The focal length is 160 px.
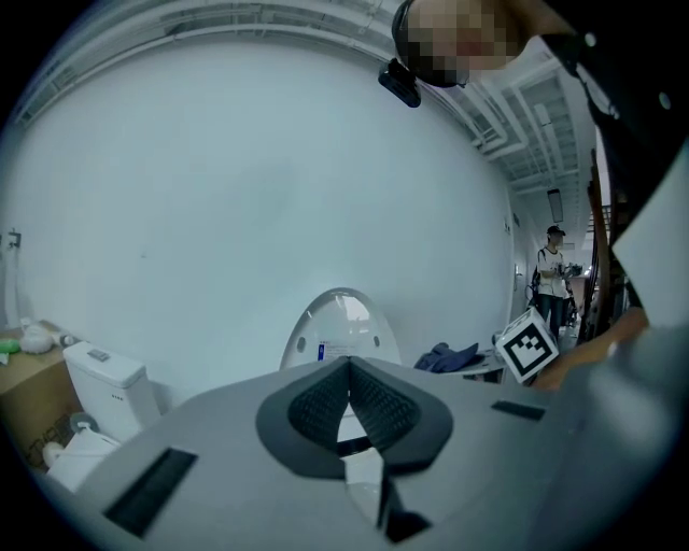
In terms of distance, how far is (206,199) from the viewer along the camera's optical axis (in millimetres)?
408

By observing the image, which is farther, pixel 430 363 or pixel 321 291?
pixel 321 291

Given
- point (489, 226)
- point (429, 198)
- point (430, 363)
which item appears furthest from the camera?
point (489, 226)

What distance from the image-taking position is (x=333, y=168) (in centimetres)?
56.0

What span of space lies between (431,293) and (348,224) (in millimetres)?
525

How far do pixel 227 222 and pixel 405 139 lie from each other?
37.55 inches

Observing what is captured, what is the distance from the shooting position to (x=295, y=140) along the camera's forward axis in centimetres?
50.3

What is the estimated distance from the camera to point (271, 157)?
0.478 m

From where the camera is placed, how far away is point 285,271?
1.666 ft

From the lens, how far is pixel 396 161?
26.52 inches

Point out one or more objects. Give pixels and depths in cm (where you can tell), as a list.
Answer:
- lid (335, 327): 51.0 cm
- person (552, 268)

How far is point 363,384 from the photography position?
0.288 feet

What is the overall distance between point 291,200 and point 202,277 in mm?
381

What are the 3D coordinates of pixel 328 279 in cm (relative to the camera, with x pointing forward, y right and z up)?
(55.7, -4.9, -1.2)

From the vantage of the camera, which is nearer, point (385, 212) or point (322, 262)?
point (322, 262)

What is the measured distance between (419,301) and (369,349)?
347 mm

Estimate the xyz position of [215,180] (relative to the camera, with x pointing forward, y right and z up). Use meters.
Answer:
(0.414, -0.426, 0.322)

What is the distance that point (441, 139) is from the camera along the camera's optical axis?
2.752ft
